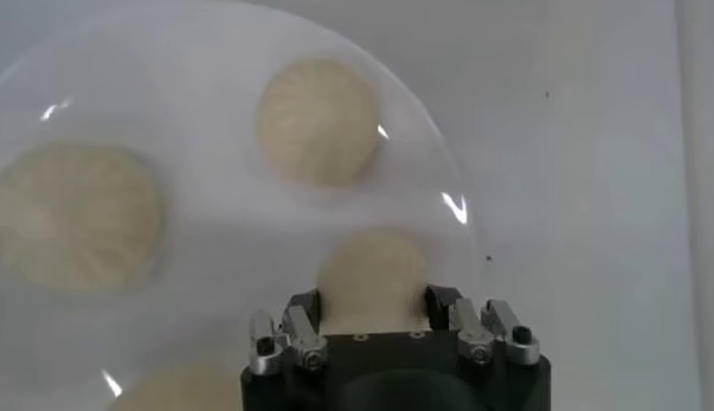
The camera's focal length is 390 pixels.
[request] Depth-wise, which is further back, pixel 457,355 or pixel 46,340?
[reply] pixel 46,340
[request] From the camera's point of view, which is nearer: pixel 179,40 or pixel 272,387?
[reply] pixel 272,387
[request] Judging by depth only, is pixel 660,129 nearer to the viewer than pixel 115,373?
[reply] no
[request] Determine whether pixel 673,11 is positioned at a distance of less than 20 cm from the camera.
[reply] no
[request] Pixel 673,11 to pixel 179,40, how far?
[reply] about 46.7 cm
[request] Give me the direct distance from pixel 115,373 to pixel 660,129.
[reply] about 48.6 cm
